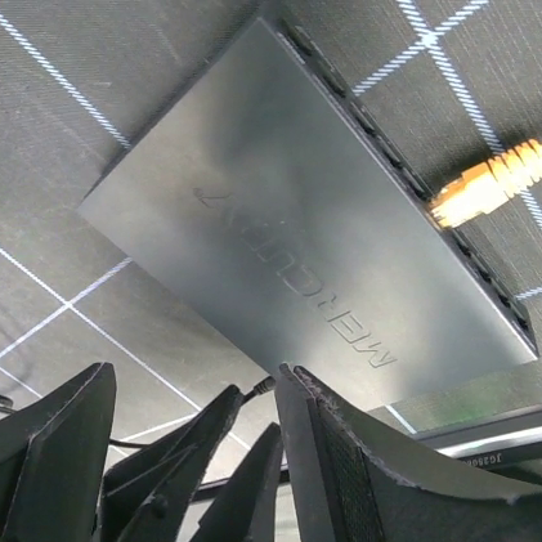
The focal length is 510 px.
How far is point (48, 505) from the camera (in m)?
0.087
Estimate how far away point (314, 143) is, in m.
0.156
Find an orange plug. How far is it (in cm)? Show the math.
Location: (485, 178)
Endpoints: (515, 145), (534, 183)
Size in the image = √((534 − 515)² + (183 − 145)²) = 42 px
True size ≈ 1.3 cm
Distance from the camera = focal length × true size ÷ size in the image = 510 × 1.3 ÷ 42 = 15.8 cm
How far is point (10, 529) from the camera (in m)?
0.071
